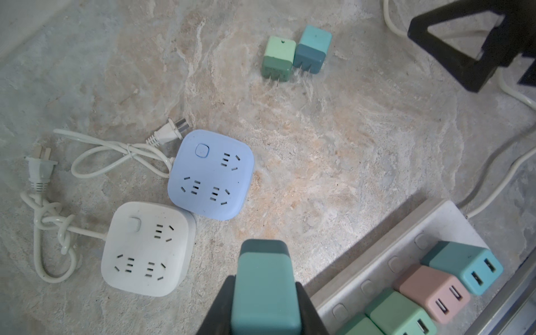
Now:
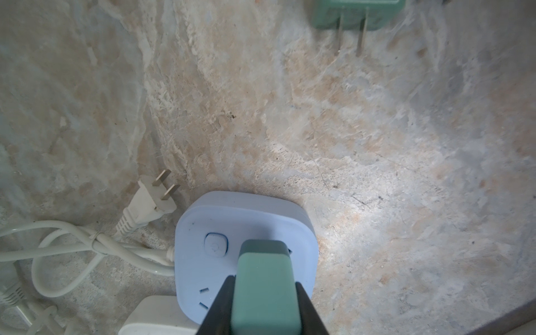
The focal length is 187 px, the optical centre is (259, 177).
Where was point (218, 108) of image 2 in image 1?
[217, 99]
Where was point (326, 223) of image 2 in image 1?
[262, 164]
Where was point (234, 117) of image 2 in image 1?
[223, 104]
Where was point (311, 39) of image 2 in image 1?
[261, 80]
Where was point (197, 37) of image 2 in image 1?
[215, 71]
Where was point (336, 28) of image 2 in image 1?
[271, 78]
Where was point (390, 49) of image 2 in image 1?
[292, 90]
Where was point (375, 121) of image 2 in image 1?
[287, 116]
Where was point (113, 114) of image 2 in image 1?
[164, 92]
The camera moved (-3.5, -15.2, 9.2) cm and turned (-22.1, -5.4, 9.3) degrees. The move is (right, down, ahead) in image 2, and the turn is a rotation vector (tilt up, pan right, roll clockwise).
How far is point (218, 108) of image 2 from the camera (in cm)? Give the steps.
Match in image 1: (217, 99)
Lens distortion: small
Corrected for the turn = (217, 99) rotated by (22.1, 5.4, -9.3) degrees = (204, 5)
Parallax in y = 5 - 108 = -103 px
Pixels from centre = 5 - 177 = -172 px
Depth = (focal length * move down - pixels from centre * move ahead) / parallax = (187 * (-15.2) - (-172) * 9.2) / (-103) = (-2842.4 - (-1582.4)) / (-103) = -1260 / (-103) = 12.2 cm
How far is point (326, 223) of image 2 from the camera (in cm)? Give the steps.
Match in image 1: (262, 164)
Lens distortion: small
Corrected for the turn = (262, 164) rotated by (22.1, 5.4, -9.3) degrees = (272, 84)
Parallax in y = 84 - 223 = -139 px
Pixels from centre = 84 - 177 = -93 px
Depth = (focal length * move down - pixels from centre * move ahead) / parallax = (187 * (-15.2) - (-93) * 9.2) / (-139) = (-2842.4 - (-855.6)) / (-139) = -1986.8 / (-139) = 14.3 cm
